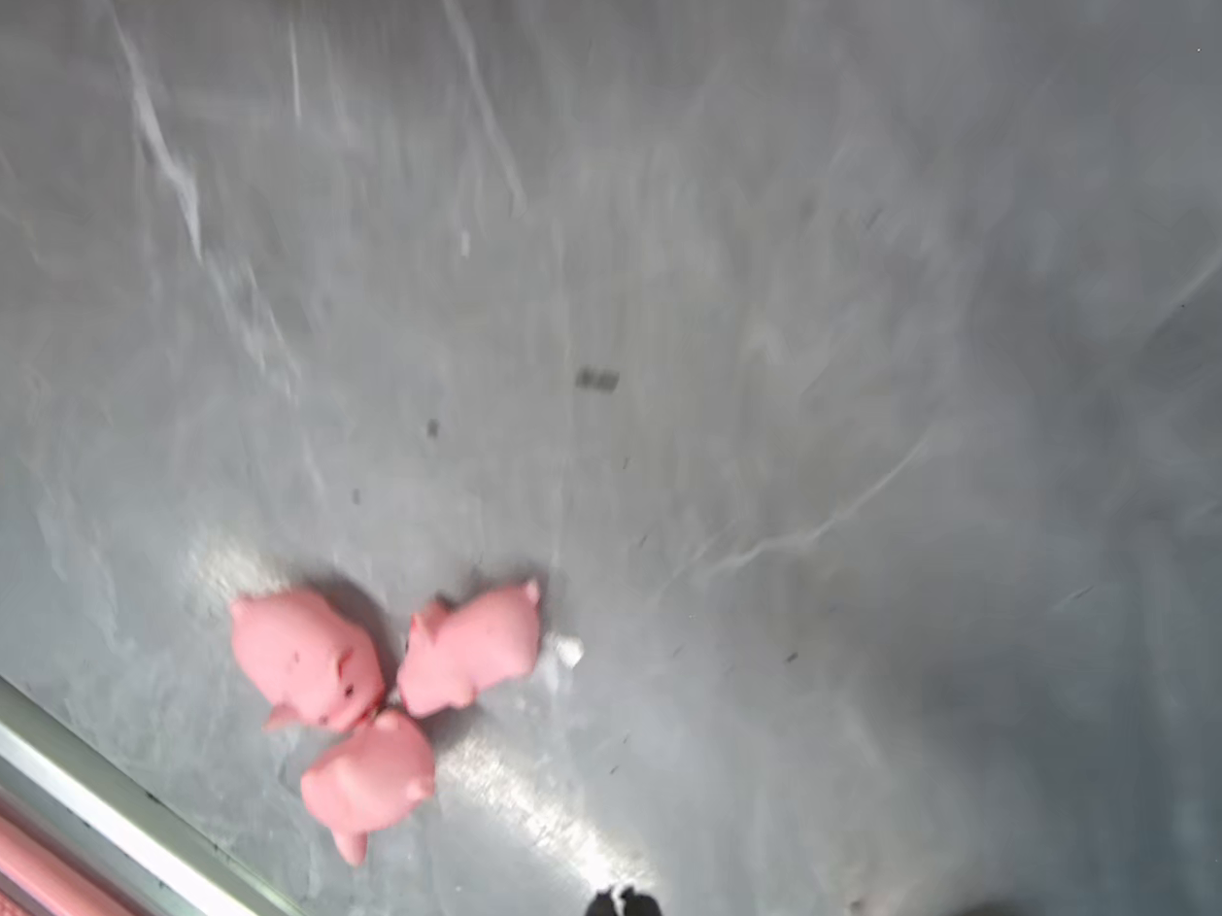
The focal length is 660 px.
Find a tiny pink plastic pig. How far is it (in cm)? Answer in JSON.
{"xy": [477, 644], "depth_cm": 19.0}
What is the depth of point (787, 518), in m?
0.22
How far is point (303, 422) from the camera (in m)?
0.22
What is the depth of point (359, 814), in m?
0.18
